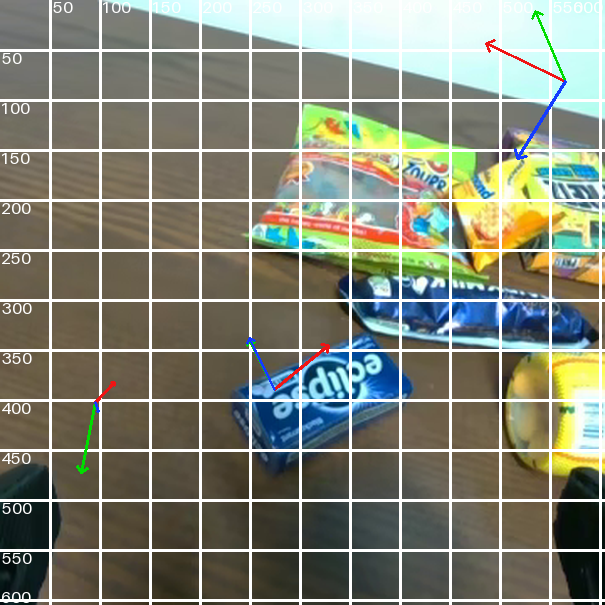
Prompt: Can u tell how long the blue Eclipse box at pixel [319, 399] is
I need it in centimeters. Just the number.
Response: 8.0

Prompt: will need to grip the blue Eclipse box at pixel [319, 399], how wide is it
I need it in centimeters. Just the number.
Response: 3.9

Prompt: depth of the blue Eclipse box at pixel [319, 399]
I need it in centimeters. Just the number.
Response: 24.7

